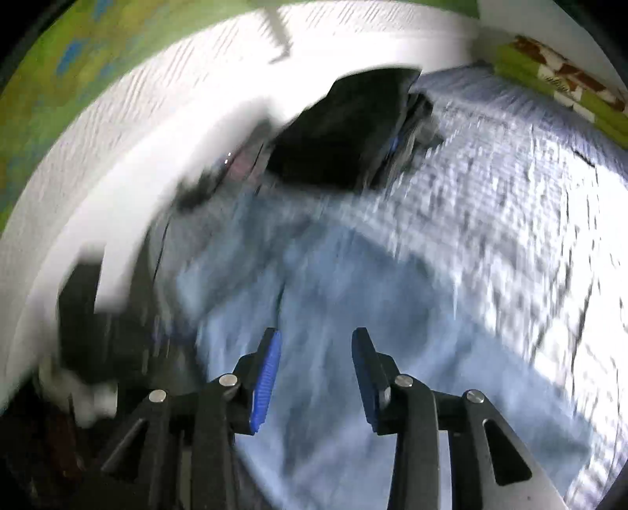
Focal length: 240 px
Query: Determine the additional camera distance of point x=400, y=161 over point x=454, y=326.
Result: Around 118mm.
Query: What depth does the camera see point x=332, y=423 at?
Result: Around 182mm.
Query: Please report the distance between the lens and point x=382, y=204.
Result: Around 318mm.
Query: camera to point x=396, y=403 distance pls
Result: Around 69mm.
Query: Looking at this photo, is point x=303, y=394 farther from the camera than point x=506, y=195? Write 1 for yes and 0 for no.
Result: 0
